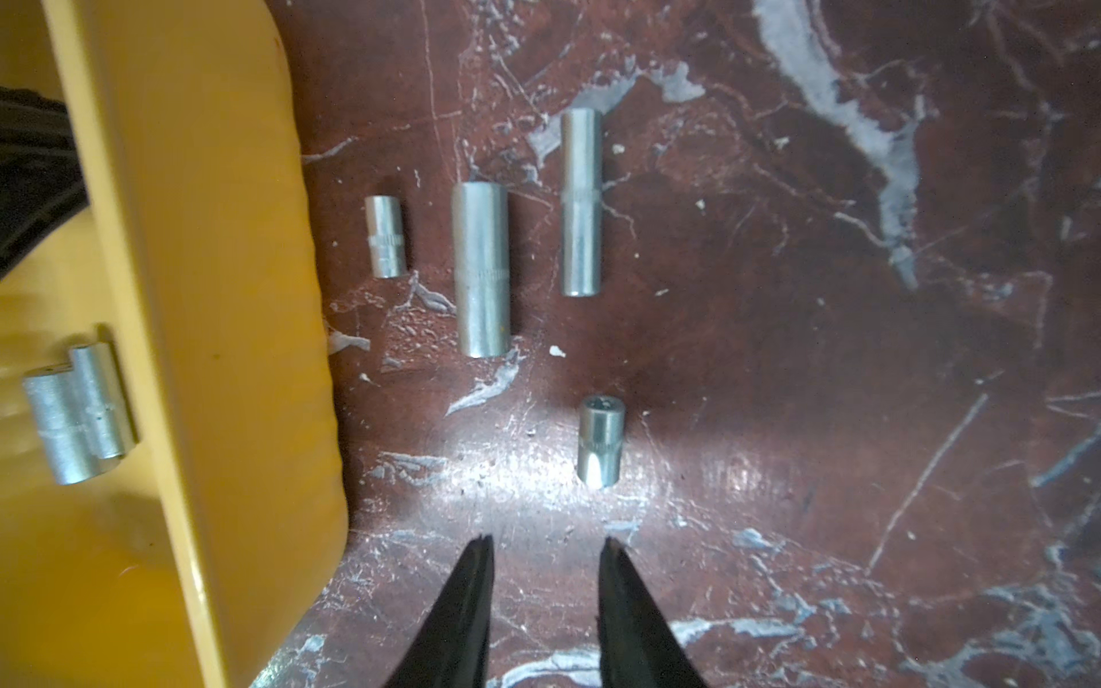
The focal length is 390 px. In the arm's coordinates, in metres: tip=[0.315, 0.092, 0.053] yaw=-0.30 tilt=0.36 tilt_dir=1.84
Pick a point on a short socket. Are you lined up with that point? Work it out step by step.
Short socket: at (602, 409)
Going straight down, the gripper lands at: (568, 470)
Error right in the picture ≈ 0.012 m
Error up in the picture ≈ 0.027 m
Picture right, in the arm's axes = (cos(yaw), sin(yaw)) = (cos(-0.30), sin(-0.30)) = (0.955, -0.296)
Picture up, in the arm's axes = (-sin(yaw), cos(yaw)) = (0.296, 0.955)
Move = error right · picture right + error up · picture up = 0.012 · (0.955, -0.296) + 0.027 · (0.296, 0.955) = (0.019, 0.022) m
Goal = tip + move = (0.315, 0.092) + (0.019, 0.022) = (0.334, 0.114) m
Distance to move = √(0.019² + 0.022²) = 0.029 m
Lined up (within 0.02 m)? 0.029 ≥ 0.02, so no
